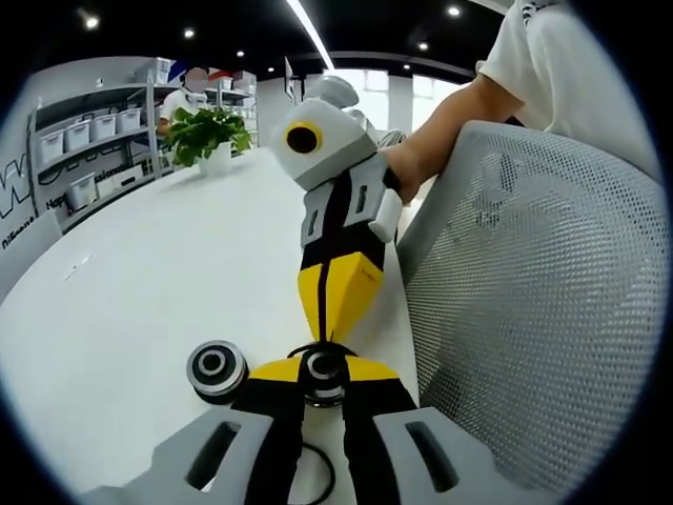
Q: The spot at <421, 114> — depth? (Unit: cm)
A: 412.3 cm.
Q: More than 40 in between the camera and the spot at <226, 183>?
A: No.
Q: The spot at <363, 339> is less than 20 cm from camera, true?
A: Yes.
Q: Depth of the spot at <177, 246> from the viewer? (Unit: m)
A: 0.281 m.
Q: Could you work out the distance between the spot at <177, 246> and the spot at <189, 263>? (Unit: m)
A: 0.071 m.
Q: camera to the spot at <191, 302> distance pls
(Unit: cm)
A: 18.8 cm.
